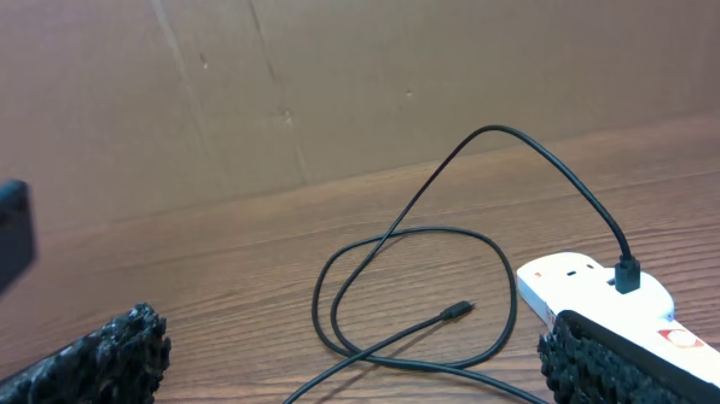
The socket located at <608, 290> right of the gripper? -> yes
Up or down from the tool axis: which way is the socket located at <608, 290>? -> down
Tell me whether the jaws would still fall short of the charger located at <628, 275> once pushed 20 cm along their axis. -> no
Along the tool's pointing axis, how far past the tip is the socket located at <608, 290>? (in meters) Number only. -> 0.129
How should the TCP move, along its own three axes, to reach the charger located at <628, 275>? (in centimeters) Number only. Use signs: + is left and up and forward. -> [-16.1, -7.7, 12.1]
